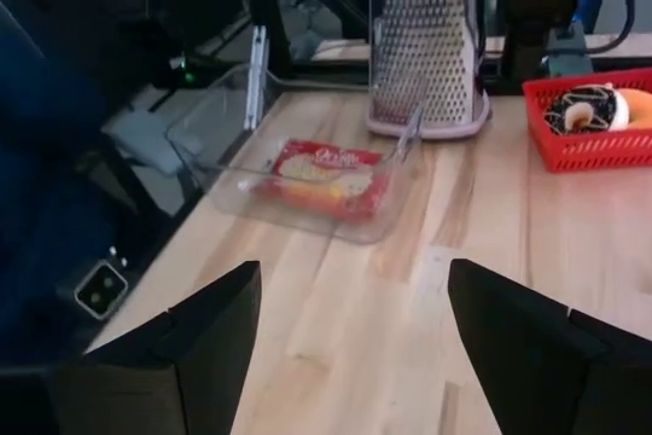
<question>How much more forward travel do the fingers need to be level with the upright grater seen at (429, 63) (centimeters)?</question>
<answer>38.3 cm</answer>
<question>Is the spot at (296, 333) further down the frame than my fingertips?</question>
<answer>yes</answer>
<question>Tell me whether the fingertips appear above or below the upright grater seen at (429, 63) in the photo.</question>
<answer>below</answer>
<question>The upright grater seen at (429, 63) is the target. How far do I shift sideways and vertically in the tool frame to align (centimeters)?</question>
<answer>right 10.4 cm, up 6.1 cm</answer>
